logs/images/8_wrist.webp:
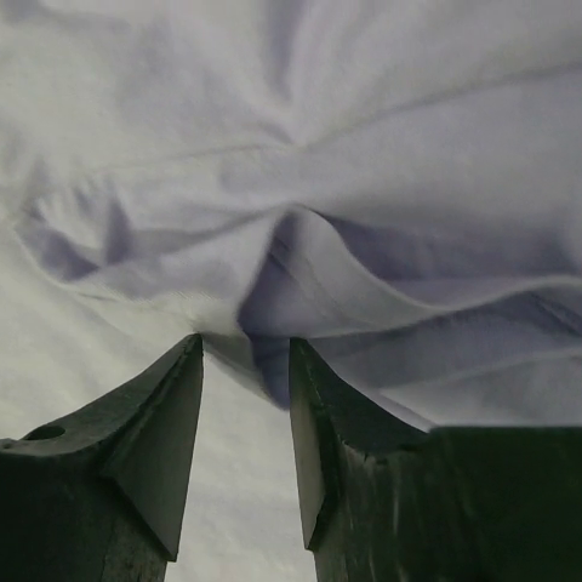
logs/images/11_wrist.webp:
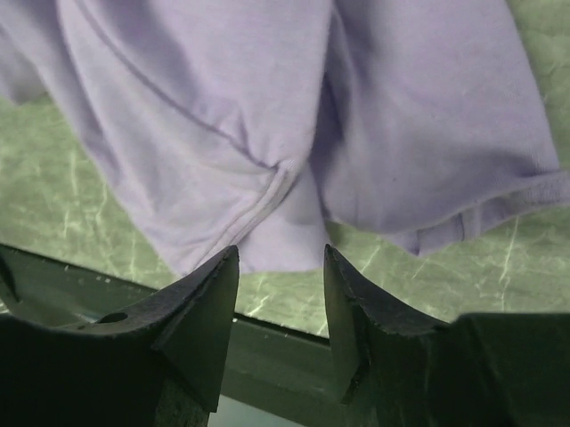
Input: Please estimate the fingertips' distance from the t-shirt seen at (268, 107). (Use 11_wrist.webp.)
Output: approx. 6cm
